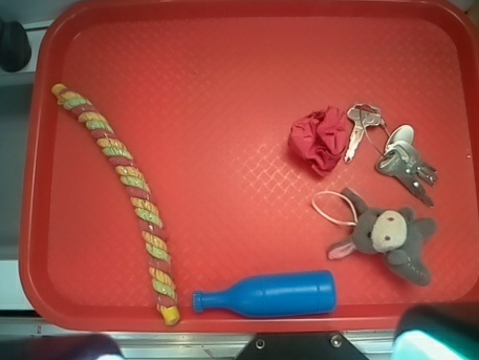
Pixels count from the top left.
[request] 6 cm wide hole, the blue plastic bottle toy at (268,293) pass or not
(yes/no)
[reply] Yes.
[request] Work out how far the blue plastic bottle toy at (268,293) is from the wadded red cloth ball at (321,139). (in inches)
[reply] 4.7 in.
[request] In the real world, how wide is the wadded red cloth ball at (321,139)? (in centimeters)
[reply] 4.2 cm.
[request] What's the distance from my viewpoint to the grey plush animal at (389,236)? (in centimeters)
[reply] 26.6 cm.
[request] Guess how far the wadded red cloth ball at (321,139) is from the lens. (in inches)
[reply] 10.0 in.
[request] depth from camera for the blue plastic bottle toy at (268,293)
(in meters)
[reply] 0.255 m.
